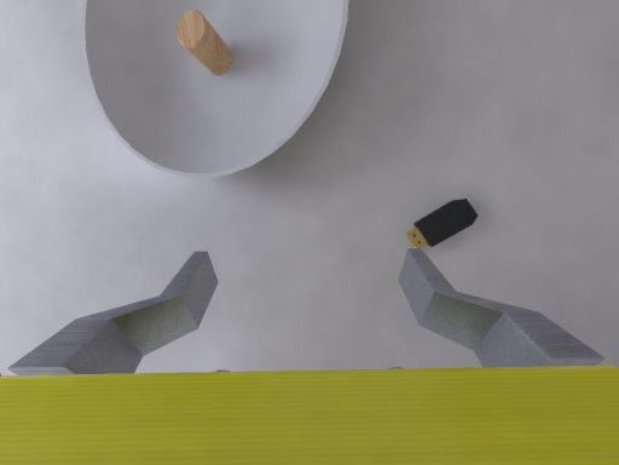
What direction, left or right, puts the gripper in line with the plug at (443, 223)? right
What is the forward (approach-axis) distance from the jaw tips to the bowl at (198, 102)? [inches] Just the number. 5.8
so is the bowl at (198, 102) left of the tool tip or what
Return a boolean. True
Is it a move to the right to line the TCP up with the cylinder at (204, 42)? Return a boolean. False
